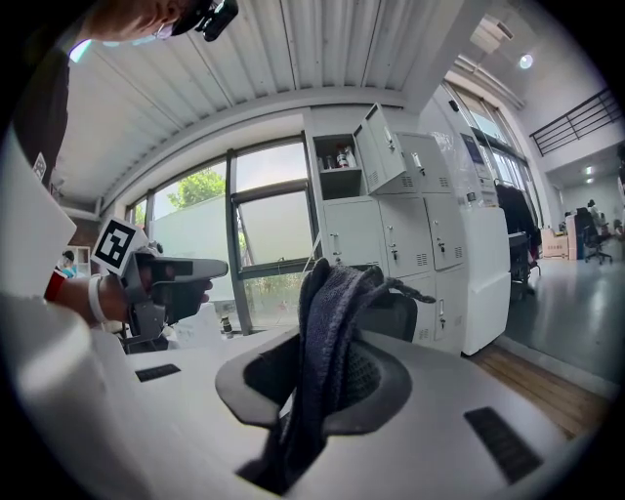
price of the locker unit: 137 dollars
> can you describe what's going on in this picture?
it's a fisheye view of a bright indoor workspace, with a dark knitted-looking cloth hanging between black gripper jaws up close. on the left, someone's hand is at another black gripper-like device with a square black and white marker on it. behind them are tall windows and grey lockers, one with its door open, and a more open area with an office chair off to the right.
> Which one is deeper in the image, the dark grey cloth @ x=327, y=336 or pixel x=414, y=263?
pixel x=414, y=263
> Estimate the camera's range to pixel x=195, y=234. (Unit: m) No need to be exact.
1.55m
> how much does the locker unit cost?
137 dollars
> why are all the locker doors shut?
they aren't all shut, one at the top is open
